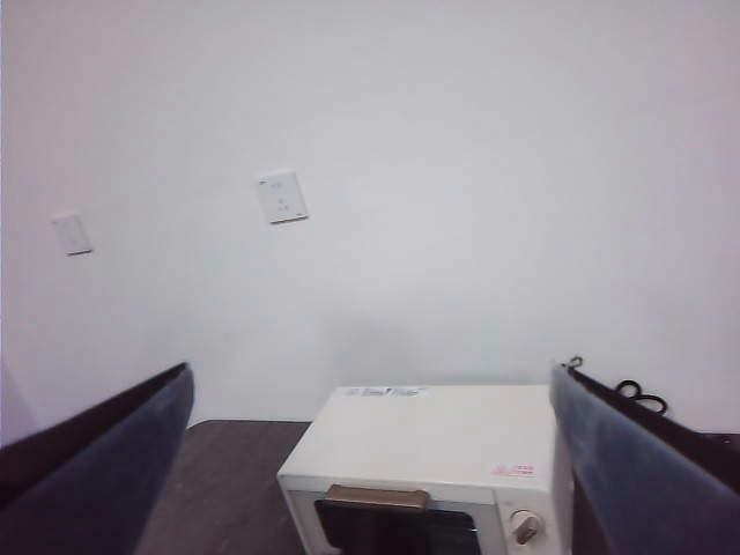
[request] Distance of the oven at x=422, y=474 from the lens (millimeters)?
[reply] 636 millimeters
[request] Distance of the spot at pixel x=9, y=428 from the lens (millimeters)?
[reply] 1458 millimeters
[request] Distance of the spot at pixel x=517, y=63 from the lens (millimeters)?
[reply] 758 millimeters
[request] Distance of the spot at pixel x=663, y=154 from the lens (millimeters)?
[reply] 740 millimeters
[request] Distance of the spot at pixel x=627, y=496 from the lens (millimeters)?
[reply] 101 millimeters
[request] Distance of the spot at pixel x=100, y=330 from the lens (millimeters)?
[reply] 1275 millimeters
